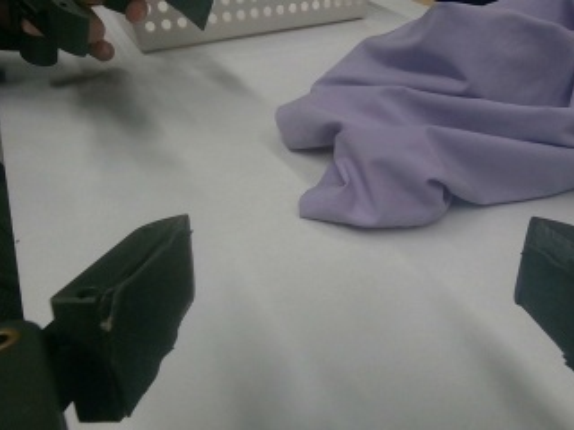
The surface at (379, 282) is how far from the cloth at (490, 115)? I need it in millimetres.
Roughly 109 mm

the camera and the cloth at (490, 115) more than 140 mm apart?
Yes

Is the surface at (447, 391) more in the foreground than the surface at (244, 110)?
Yes

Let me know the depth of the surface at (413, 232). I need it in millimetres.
Roughly 199 mm

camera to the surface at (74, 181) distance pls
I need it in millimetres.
Roughly 238 mm

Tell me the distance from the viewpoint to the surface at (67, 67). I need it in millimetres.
Roughly 362 mm

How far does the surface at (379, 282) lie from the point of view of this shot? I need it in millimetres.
Roughly 177 mm

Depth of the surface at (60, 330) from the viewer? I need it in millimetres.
Roughly 64 mm

